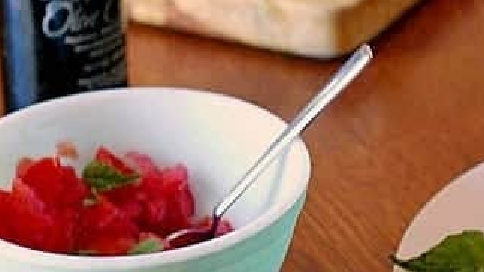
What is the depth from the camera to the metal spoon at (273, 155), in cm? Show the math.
Edge pixels: (170, 248), (373, 48)
Real size across the view ~ 12.5 cm
Size in pixels = sqrt((373 - 170)**2 + (248 - 48)**2) = 285 px
Focal length ~ 2370 px
Depth = focal length * real size / size in pixels = 2370 * 12.5 / 285 = 103.9 cm
